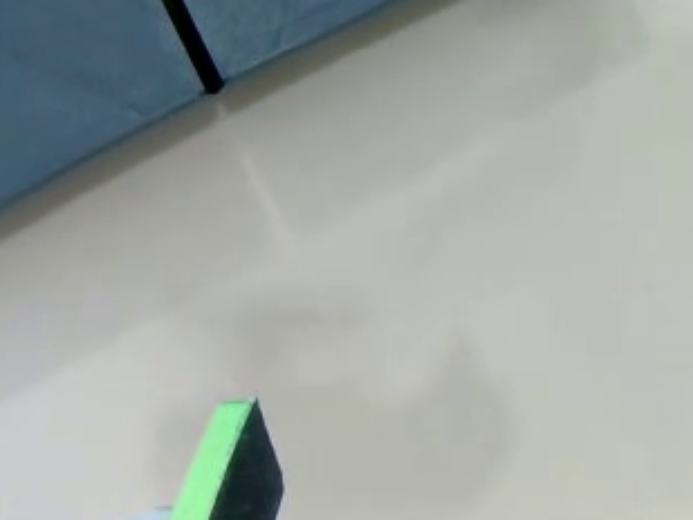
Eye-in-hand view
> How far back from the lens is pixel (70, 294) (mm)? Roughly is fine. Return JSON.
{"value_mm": 390}
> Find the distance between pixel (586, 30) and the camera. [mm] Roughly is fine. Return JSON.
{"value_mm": 404}
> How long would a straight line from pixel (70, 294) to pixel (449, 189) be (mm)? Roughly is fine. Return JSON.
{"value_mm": 195}
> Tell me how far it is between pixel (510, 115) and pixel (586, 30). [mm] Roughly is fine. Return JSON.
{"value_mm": 65}
